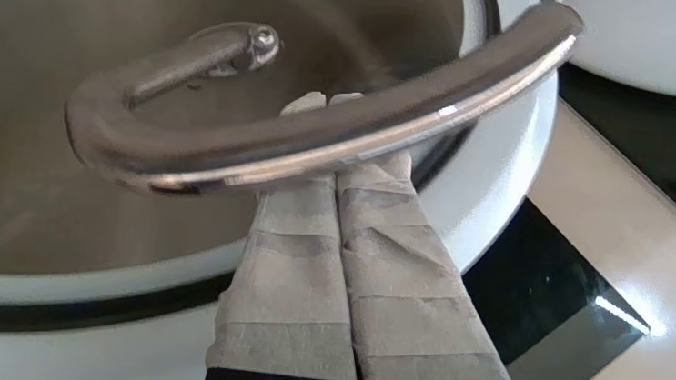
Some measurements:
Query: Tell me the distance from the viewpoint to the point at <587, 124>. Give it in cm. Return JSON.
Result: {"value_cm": 42.6}
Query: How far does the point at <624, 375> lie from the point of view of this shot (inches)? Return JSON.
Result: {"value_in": 13.1}
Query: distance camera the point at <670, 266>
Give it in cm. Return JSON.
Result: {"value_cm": 37.2}
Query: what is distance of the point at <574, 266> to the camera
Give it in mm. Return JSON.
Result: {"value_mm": 360}
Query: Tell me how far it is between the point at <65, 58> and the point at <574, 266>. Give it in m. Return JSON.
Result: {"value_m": 0.326}
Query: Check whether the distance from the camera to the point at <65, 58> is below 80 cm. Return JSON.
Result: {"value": true}
